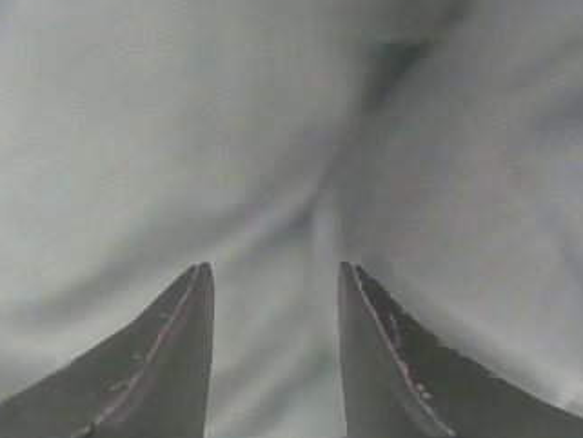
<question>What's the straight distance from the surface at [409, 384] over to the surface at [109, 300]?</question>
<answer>approximately 18.0 centimetres</answer>
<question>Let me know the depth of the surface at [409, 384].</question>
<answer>approximately 8.6 centimetres</answer>
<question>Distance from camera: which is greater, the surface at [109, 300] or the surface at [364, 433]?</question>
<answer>the surface at [109, 300]</answer>
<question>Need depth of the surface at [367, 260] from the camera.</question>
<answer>approximately 21.9 centimetres</answer>
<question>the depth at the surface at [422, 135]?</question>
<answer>approximately 20.4 centimetres</answer>
